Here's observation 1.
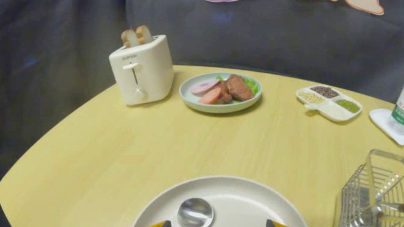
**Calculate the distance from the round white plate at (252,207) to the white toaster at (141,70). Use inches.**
15.7 inches

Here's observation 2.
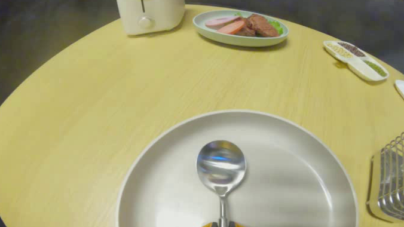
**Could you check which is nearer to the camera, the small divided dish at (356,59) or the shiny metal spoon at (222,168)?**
the shiny metal spoon

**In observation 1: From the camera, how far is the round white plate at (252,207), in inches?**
8.5 inches

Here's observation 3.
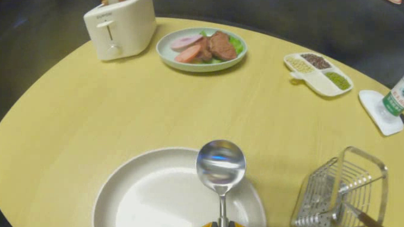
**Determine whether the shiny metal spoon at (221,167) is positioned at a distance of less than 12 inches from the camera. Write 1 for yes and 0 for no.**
1

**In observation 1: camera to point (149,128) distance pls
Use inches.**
16.4 inches

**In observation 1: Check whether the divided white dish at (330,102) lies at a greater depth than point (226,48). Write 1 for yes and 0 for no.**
0

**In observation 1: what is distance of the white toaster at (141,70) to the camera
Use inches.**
17.5 inches

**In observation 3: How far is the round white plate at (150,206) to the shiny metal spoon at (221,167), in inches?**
5.1 inches

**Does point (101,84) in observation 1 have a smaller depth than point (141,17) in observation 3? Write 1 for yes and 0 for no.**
0

